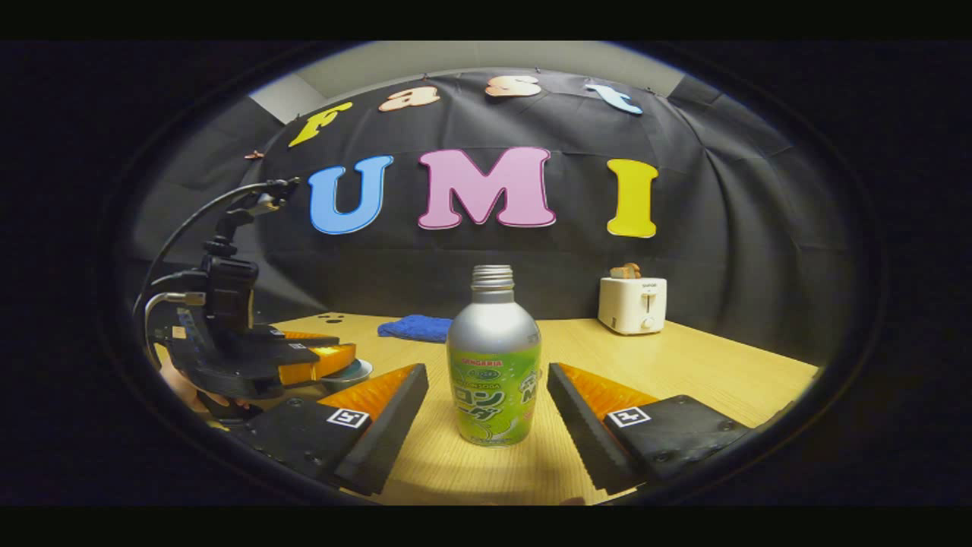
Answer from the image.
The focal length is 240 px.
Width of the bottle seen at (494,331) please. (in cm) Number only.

6.2

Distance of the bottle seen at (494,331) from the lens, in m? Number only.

0.146

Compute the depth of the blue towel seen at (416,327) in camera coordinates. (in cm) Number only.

56.1

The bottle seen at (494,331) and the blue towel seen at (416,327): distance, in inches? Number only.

18.2

